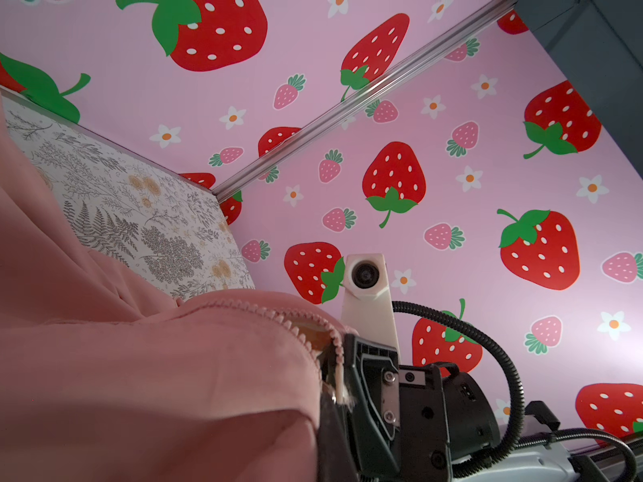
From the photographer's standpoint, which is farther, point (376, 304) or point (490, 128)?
point (490, 128)

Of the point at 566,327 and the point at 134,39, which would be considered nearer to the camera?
the point at 134,39

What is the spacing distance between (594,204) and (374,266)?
0.75 m

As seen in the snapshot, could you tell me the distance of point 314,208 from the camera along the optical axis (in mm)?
780

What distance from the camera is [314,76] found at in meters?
0.63

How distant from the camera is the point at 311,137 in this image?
79.2cm

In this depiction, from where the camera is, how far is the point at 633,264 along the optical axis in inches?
24.21

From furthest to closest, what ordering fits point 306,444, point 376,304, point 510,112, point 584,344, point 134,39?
point 510,112
point 584,344
point 134,39
point 376,304
point 306,444

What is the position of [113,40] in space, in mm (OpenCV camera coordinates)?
(-289, -261, 381)

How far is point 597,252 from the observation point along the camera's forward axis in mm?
630

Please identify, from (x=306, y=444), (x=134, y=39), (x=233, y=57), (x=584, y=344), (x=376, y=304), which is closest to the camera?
(x=306, y=444)

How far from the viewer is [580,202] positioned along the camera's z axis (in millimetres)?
646

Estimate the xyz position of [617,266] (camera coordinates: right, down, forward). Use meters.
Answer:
(0.664, 0.054, 0.621)

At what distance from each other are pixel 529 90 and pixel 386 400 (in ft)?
2.77

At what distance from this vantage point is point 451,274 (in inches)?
27.16

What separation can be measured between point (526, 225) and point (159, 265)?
796 millimetres

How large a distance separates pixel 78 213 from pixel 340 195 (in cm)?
56.7

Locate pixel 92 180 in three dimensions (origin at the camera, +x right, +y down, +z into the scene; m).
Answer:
(-0.337, -0.082, 0.393)

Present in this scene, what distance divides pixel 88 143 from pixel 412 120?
0.71 m

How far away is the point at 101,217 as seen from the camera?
37.5cm

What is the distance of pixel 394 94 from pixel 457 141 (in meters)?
0.21

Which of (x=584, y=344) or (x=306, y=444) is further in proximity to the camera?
(x=584, y=344)

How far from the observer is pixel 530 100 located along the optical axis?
0.69m
